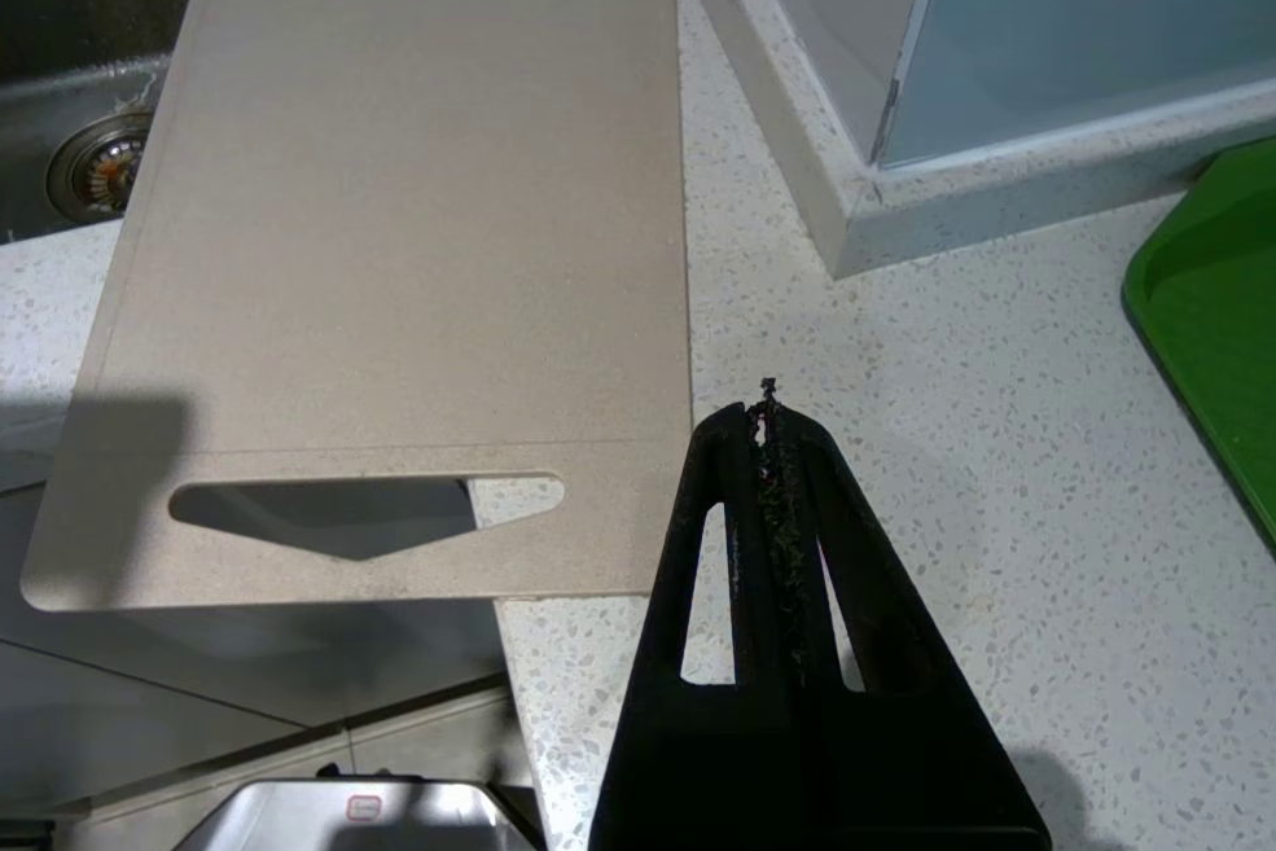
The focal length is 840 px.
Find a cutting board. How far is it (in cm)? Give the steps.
Pixel: (403, 253)
Edge pixels: (100, 302), (685, 302)
Size in pixels = 685 - 100 = 585 px
Physical size ≈ 25.1 cm
Distance from the camera = focal length · physical size / size in pixels = 840 · 25.1 / 585 = 36.0 cm
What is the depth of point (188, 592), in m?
0.301
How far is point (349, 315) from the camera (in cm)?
35.1
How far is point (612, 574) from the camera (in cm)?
30.3
